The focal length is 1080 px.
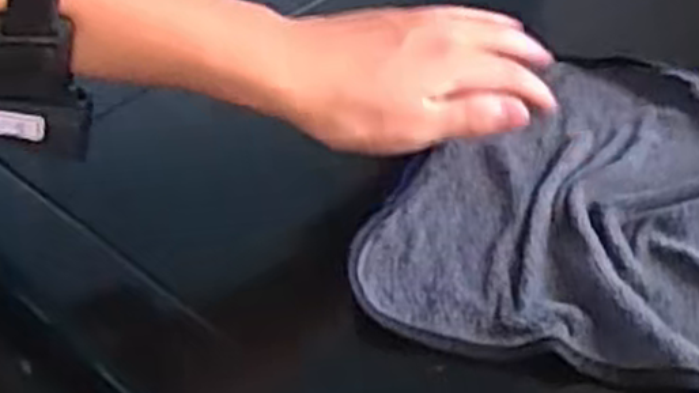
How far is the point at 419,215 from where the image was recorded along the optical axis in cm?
52.3

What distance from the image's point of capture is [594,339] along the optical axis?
44.6cm

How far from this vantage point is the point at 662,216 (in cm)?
49.8

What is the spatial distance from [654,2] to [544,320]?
0.346 meters

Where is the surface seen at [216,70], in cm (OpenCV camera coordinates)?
(-5.9, -5.6, 48.1)

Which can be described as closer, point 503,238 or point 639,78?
point 503,238

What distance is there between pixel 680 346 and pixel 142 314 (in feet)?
0.921

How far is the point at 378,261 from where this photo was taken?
0.500m

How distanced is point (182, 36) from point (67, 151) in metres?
0.082

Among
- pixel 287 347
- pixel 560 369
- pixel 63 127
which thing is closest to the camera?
pixel 560 369

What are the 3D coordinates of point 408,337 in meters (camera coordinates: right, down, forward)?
(0.026, 0.061, 0.466)

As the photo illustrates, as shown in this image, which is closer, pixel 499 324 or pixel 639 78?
pixel 499 324

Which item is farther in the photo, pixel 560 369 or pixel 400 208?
pixel 400 208

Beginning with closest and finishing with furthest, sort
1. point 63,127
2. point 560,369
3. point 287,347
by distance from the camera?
point 560,369 < point 63,127 < point 287,347

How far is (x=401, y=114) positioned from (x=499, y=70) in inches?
2.90

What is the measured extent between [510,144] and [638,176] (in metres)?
0.068

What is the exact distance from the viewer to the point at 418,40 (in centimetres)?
51.6

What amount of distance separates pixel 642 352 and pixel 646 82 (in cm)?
20.1

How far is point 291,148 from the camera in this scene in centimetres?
62.5

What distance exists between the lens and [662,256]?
48.4cm

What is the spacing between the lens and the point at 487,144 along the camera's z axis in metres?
0.559

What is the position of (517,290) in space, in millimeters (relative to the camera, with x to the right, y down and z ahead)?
(74, 41, 473)

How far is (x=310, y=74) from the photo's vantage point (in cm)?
49.4
